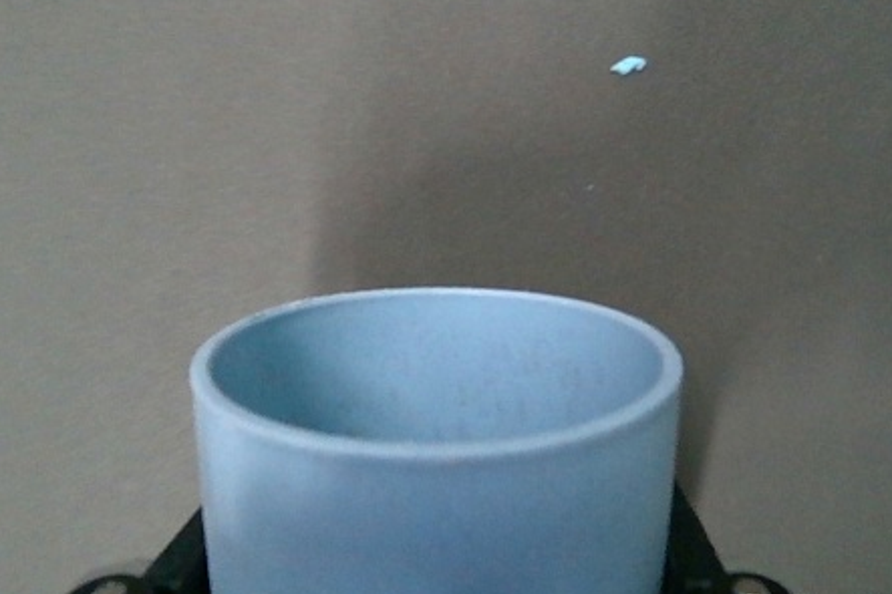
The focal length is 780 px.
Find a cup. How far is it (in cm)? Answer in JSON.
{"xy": [437, 466], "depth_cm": 9.0}
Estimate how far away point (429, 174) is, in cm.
18.4
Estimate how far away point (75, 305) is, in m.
0.191
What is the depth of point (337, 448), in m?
0.091
